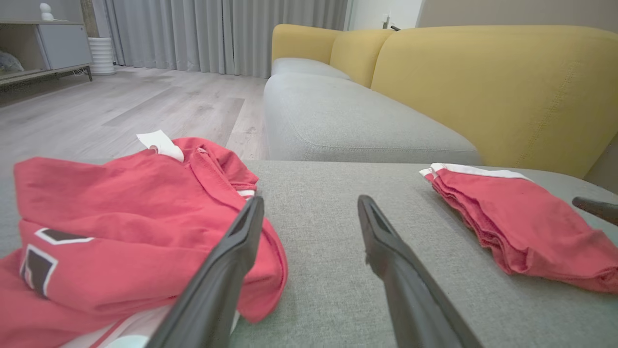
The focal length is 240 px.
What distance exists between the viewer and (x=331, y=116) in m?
0.652

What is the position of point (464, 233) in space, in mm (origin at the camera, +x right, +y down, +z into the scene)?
(158, 49, 237)

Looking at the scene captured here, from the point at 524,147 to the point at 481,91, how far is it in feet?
0.742

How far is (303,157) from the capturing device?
550 millimetres

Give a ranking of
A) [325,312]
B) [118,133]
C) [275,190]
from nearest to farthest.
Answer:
[325,312] → [275,190] → [118,133]

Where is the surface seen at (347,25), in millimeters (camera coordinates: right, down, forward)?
(487, -2041, 2980)

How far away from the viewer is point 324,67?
1.968 meters

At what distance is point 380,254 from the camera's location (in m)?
0.081

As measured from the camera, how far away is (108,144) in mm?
1117

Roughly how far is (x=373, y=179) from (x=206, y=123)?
1.440 meters

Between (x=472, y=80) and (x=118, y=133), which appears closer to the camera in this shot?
(x=472, y=80)

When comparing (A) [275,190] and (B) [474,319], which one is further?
(A) [275,190]

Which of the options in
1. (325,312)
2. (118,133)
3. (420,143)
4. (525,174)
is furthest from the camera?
(118,133)

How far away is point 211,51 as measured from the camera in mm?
3070

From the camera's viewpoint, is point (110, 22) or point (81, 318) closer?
point (81, 318)

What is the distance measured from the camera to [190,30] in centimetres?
291.5

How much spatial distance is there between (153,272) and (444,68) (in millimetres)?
1088

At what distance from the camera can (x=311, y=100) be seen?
788mm

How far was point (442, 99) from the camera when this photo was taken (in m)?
0.887

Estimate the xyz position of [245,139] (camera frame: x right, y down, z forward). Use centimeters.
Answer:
(-36.7, -26.0, 134.6)

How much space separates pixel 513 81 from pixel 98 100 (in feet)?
7.767

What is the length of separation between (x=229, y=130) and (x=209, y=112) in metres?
0.394

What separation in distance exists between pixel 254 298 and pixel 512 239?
209mm
